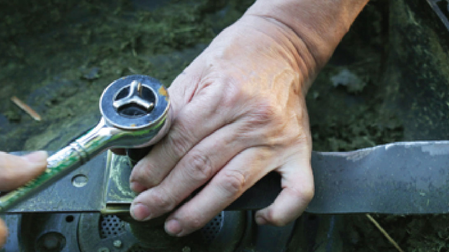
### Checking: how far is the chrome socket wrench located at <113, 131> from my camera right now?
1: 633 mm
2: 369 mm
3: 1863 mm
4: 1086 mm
1

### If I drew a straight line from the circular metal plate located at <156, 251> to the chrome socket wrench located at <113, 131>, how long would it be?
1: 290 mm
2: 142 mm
2

